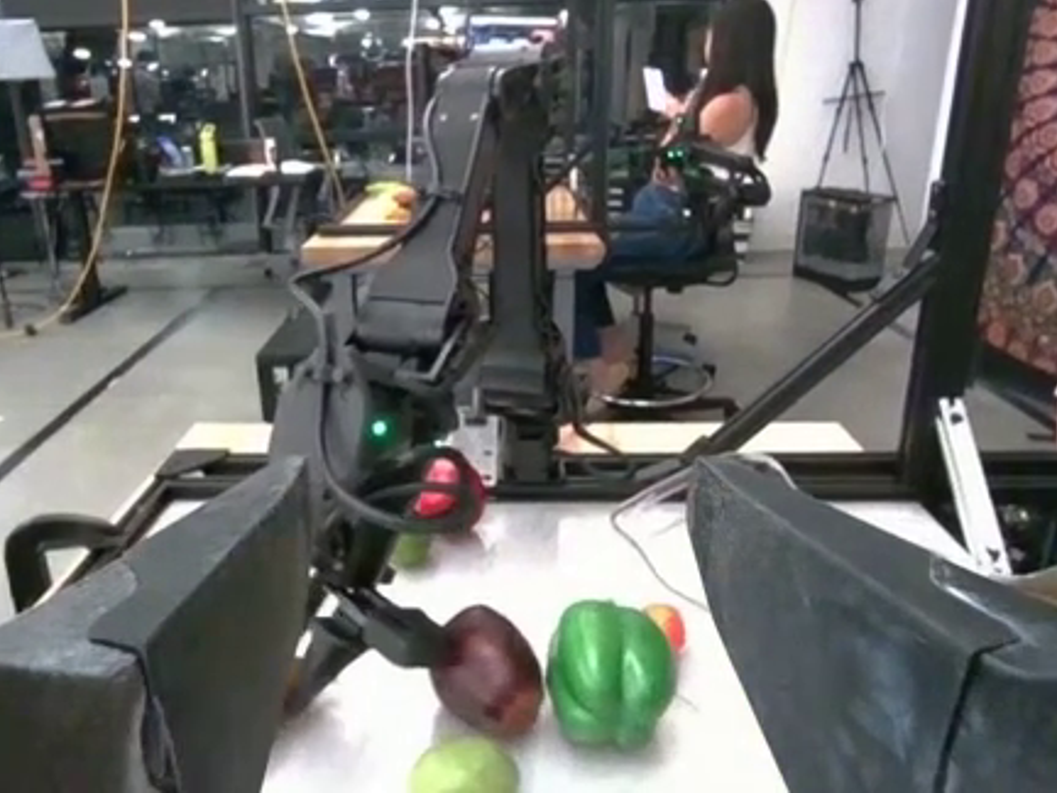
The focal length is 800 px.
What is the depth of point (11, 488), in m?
2.468
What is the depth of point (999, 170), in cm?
63.3
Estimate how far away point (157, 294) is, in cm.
454.9
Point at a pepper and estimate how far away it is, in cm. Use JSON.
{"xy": [612, 662], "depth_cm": 47.0}
